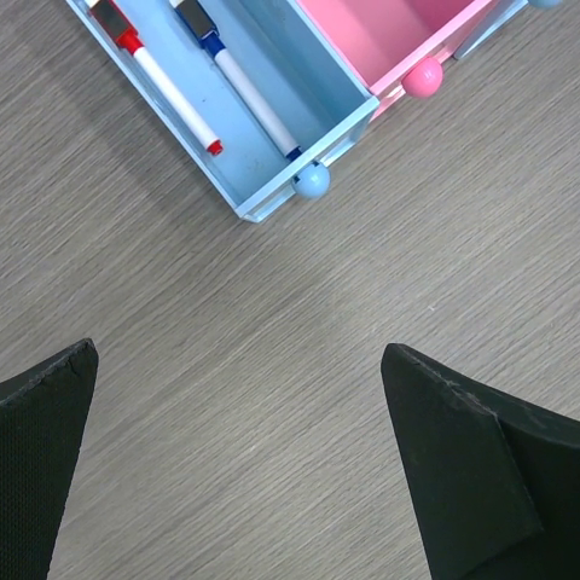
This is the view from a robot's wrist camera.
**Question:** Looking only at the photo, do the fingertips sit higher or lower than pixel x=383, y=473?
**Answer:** In the photo, the fingertips appear higher than pixel x=383, y=473.

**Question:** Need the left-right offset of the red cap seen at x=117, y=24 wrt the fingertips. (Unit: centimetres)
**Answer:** Something like 7.0 centimetres to the left.

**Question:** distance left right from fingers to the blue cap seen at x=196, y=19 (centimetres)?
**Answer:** 2.6 centimetres to the left, approximately.

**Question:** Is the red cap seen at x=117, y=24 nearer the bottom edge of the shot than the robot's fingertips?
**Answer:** No.

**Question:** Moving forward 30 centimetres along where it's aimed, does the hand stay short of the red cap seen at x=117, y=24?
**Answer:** No

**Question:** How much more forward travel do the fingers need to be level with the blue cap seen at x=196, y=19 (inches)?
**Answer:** 7.5 inches or so.

